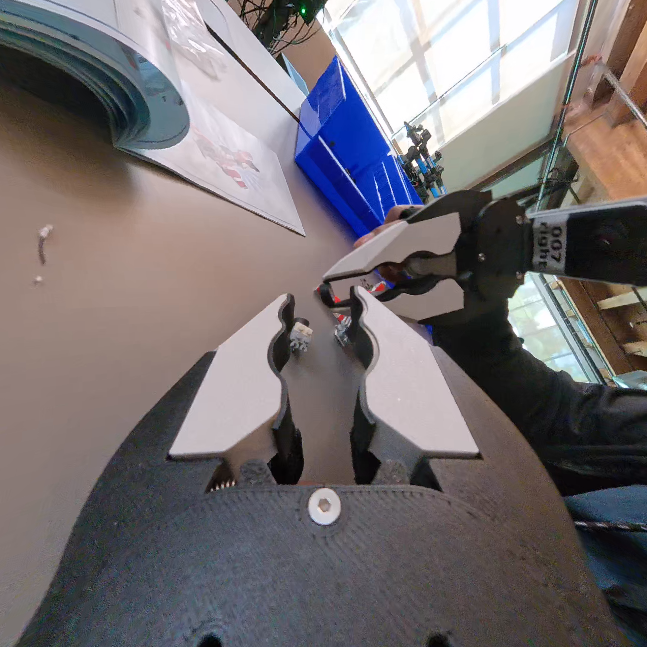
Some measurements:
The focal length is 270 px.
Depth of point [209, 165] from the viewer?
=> 23.4 centimetres
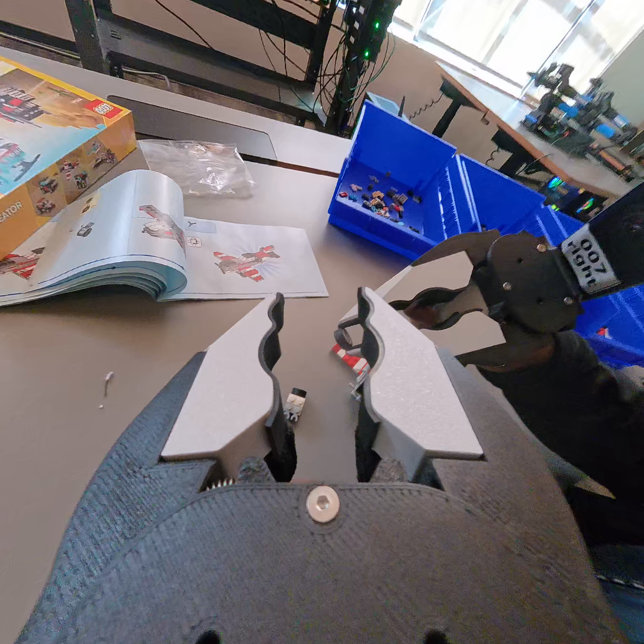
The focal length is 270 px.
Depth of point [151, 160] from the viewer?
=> 37.6 centimetres
